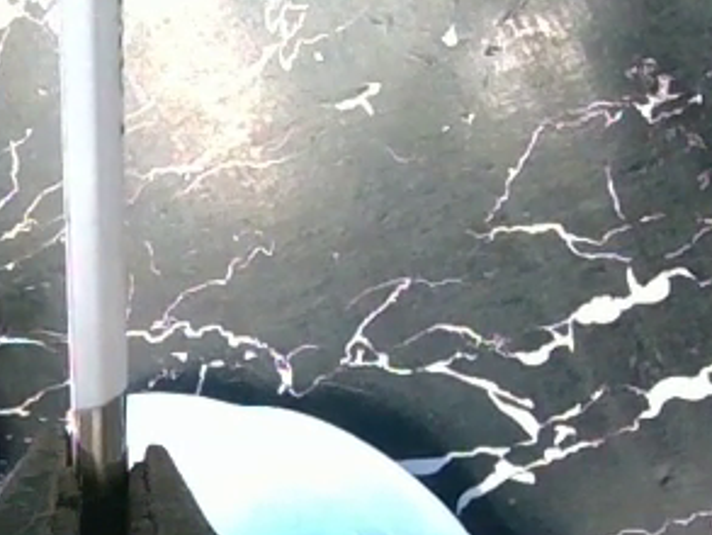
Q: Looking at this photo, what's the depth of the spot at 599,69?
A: 334mm
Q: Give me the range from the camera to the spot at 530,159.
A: 347mm
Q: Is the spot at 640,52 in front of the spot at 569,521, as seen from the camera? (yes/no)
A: yes
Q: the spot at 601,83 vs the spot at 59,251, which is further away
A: the spot at 59,251
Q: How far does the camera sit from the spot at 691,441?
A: 359mm
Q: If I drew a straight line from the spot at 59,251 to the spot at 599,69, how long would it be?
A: 210mm
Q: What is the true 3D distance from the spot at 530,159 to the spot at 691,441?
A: 103mm
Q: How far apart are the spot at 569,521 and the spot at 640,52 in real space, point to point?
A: 157mm
